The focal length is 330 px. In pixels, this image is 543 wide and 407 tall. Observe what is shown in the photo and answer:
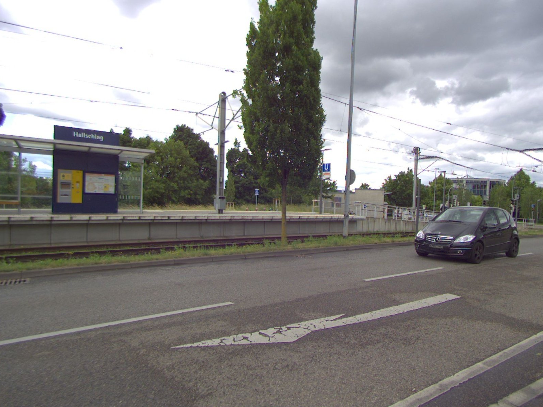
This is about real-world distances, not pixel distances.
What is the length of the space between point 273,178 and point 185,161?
1091 inches

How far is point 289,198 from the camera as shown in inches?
1832

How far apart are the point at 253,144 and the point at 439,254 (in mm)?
6772

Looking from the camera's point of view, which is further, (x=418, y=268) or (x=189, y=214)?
(x=189, y=214)

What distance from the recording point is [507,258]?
9956 millimetres

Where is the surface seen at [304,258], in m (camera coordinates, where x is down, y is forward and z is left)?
(1.45, 9.13, -0.89)

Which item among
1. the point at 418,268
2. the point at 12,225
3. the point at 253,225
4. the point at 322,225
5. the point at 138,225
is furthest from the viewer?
the point at 322,225

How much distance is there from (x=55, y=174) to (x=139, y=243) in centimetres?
493

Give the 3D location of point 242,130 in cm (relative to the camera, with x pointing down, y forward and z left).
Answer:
(-256, 1211, 104)

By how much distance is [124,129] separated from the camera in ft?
128

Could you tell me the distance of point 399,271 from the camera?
762 cm

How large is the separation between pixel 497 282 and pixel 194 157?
124 ft

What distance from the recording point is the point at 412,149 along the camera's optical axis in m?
39.1

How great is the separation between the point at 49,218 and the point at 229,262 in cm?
792

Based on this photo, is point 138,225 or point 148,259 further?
point 138,225

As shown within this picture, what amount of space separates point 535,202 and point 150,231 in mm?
86112

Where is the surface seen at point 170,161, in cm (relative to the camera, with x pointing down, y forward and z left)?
(-430, 3550, 1080)

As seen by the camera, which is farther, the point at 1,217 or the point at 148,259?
the point at 1,217

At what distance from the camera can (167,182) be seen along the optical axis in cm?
3750

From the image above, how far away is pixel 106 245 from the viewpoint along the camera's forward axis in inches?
468

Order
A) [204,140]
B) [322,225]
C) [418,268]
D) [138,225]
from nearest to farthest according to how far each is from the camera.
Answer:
[418,268]
[138,225]
[322,225]
[204,140]

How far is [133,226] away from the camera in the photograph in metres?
14.2

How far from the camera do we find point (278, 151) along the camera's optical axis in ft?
39.2
